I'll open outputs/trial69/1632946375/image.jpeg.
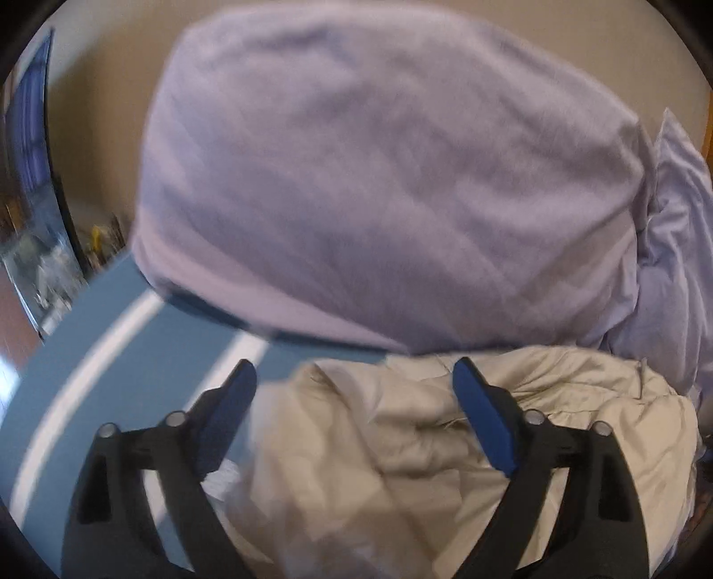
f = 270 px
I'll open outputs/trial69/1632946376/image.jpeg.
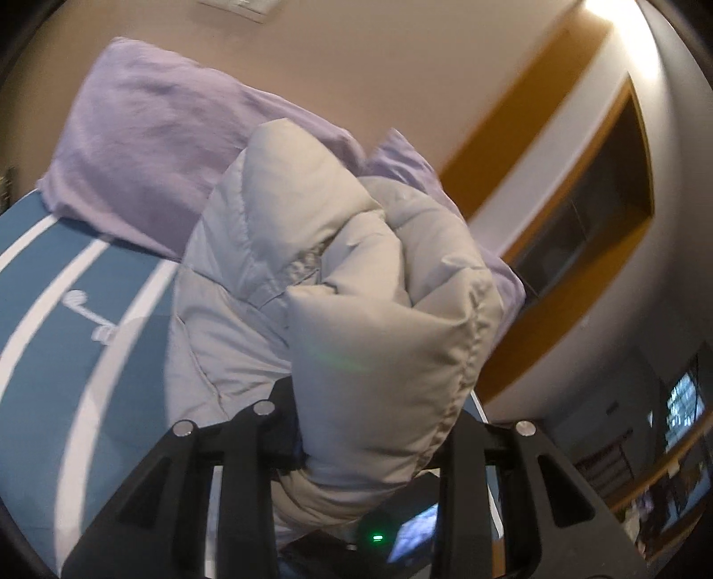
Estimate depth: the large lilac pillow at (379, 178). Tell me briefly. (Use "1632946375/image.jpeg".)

That's 17.6 centimeters.

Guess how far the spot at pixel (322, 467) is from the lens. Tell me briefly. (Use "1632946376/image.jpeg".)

Maybe 6.6 centimeters.

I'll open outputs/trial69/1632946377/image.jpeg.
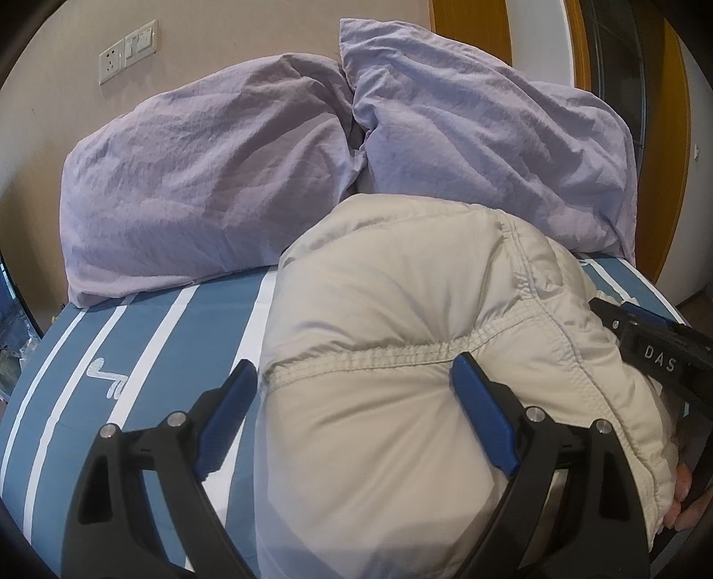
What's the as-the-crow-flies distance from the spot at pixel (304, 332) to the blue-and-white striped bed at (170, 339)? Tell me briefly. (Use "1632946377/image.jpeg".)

Around 24.7 centimeters, point to point.

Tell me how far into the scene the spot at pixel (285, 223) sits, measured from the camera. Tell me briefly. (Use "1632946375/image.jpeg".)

Approximately 19.9 centimeters.

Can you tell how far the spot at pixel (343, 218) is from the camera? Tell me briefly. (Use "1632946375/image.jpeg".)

18.8 centimeters from the camera.

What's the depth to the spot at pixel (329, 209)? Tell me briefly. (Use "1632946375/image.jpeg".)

It's roughly 18.7 centimeters from the lens.

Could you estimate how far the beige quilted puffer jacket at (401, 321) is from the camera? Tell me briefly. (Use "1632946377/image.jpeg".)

That's 12.0 centimeters.

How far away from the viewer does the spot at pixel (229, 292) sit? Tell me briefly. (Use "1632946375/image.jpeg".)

Its depth is about 23.3 centimeters.

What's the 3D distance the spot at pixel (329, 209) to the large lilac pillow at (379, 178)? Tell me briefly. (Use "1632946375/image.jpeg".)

Looks like 4.1 centimeters.

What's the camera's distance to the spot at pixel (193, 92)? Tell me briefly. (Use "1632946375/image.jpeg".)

It's roughly 18.5 centimeters from the lens.

